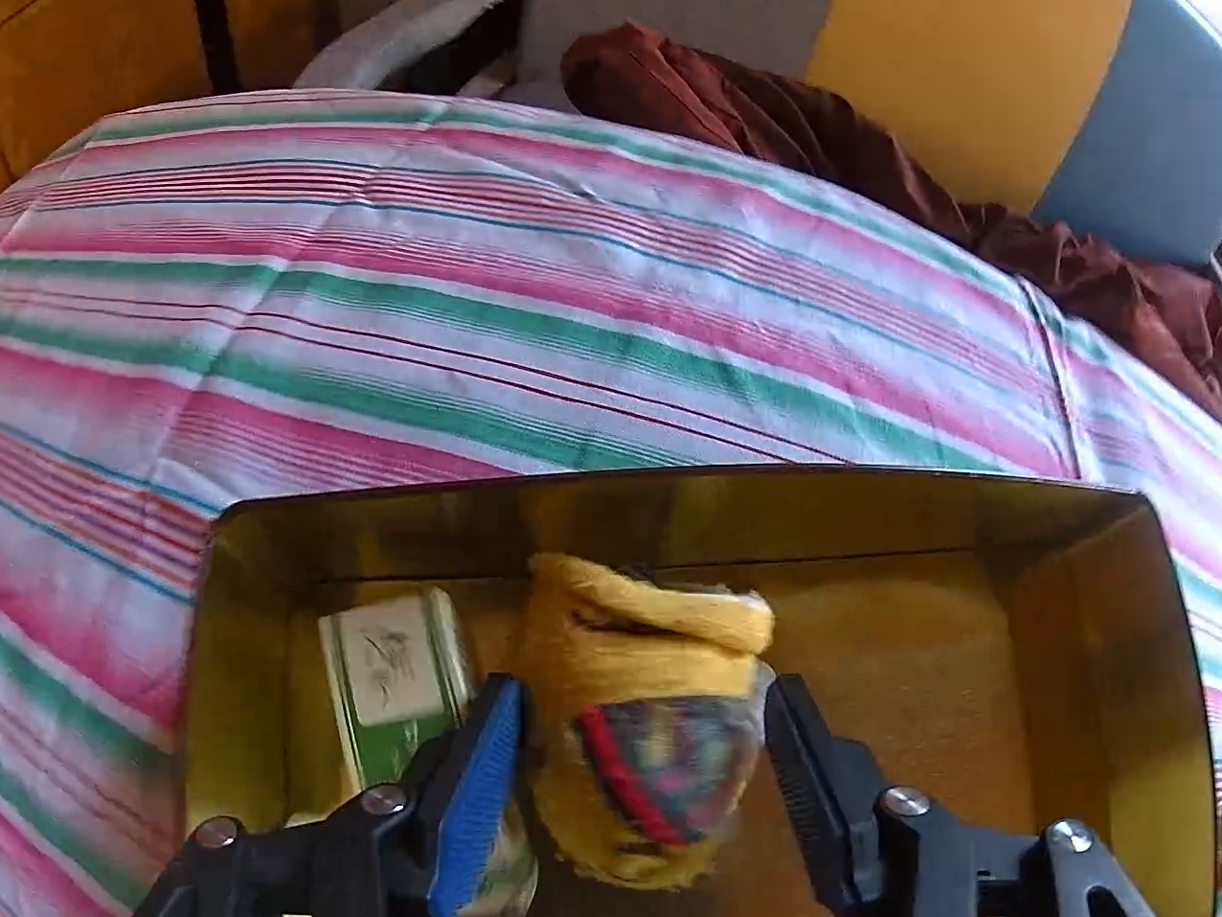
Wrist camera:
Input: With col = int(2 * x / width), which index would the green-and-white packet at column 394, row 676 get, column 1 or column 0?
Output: column 0
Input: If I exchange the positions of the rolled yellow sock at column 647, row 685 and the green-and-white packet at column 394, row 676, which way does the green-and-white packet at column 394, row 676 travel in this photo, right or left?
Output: right
